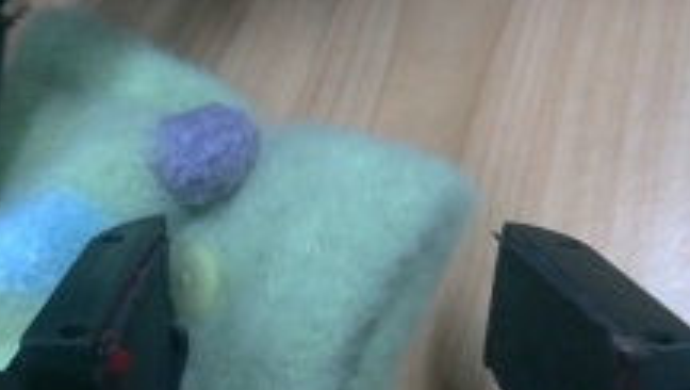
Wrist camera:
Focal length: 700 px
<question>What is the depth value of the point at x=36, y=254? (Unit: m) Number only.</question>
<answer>0.098</answer>
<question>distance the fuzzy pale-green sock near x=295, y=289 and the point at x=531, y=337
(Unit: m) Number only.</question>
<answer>0.033</answer>
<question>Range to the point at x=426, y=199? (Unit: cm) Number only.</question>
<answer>9.6</answer>
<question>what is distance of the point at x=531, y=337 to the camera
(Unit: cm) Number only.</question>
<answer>8.7</answer>
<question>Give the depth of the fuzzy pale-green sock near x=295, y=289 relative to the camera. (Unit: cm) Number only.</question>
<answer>10.0</answer>
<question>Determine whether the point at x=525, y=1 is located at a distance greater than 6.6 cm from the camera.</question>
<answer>yes</answer>
